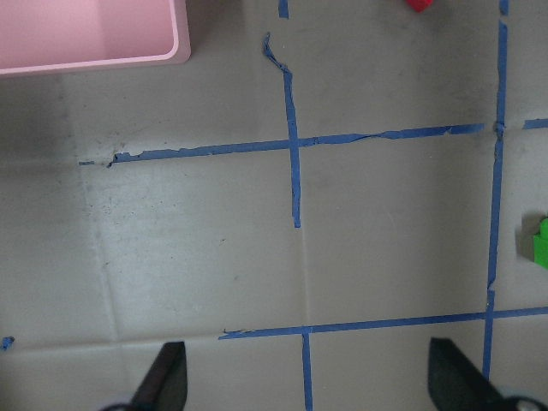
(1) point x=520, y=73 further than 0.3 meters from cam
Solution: Yep.
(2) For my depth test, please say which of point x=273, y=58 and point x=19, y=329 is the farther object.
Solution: point x=19, y=329
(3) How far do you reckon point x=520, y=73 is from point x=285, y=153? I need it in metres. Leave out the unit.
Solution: 0.279
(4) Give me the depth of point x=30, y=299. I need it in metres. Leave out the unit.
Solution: 0.497
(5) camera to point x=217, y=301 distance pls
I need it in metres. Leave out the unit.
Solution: 0.502
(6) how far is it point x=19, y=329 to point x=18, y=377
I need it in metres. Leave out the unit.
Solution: 0.072
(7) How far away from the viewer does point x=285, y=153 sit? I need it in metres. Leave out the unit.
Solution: 0.461
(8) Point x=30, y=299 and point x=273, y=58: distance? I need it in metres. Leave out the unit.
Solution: 0.421
